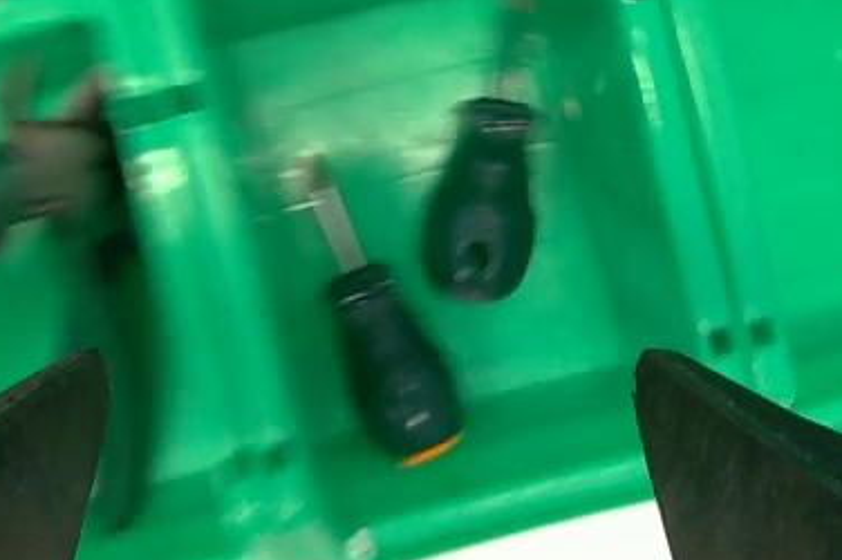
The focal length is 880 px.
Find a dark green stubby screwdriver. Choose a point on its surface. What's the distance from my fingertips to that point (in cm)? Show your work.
Where the fingertips would meet: at (366, 373), depth ≈ 14.9 cm
Dark green stubby screwdriver: at (399, 379), depth ≈ 27.5 cm
Forward = object depth - fingertip depth = 27.5 - 14.9 = 12.6 cm
Right of the fingertips ≈ 0.9 cm
Down from the fingertips ≈ 2.2 cm
Distance = sqrt(forward^2 + right^2 + down^2) = sqrt(12.6^2 + 0.9^2 + 2.2^2) = 12.8 cm
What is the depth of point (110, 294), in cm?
26.8
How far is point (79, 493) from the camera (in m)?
0.134
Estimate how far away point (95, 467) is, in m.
0.143
